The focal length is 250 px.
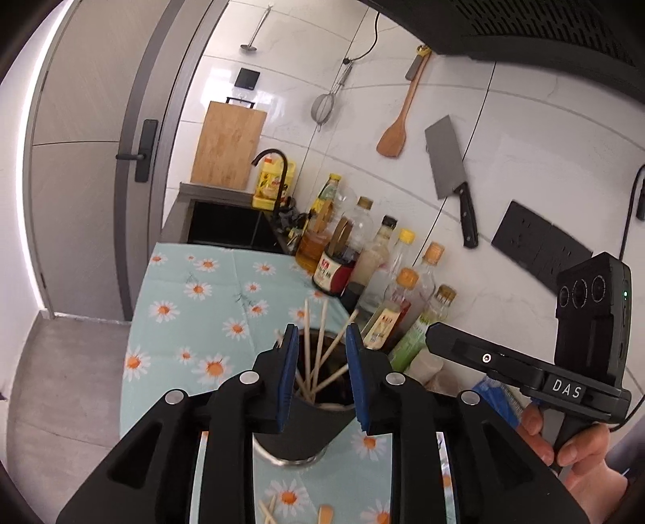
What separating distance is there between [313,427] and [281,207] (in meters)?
0.939

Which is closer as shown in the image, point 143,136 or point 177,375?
point 177,375

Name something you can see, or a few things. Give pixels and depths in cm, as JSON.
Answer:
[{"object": "desk", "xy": [190, 306], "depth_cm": 43.0}, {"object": "dark utensil holder", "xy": [300, 433], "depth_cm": 20.1}]

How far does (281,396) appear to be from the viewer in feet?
0.247

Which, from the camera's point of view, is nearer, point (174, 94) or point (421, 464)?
point (421, 464)

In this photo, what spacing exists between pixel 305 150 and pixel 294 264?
62.9 cm

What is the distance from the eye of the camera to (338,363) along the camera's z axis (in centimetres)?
27.2

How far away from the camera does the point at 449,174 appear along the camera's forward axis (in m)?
0.426

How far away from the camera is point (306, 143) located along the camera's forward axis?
104.1 cm

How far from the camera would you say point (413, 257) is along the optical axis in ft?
1.691

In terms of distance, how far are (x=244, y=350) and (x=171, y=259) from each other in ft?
1.034

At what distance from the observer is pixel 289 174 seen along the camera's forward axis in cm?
103.0

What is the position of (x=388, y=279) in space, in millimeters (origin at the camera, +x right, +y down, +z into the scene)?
(135, 21, 512)

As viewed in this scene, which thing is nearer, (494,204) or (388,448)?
(388,448)

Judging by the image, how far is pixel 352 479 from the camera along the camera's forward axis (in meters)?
0.250

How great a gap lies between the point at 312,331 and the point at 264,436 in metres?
0.140

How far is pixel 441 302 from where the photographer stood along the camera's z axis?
1.286ft

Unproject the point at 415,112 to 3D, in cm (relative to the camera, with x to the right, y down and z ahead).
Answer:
(23.3, -39.9, 51.1)
